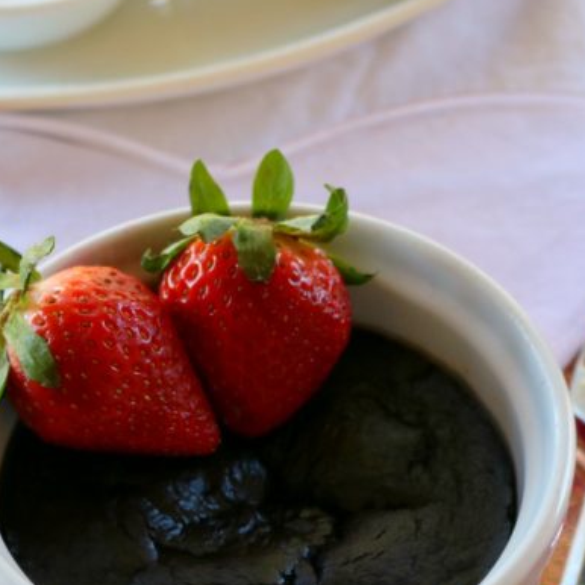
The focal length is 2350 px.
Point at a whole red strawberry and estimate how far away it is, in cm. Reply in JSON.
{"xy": [256, 296], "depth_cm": 35.3}
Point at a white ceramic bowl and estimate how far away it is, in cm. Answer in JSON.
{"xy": [6, 6], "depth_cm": 51.1}
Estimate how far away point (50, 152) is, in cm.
47.4
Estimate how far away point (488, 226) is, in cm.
45.4
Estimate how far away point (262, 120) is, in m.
0.504
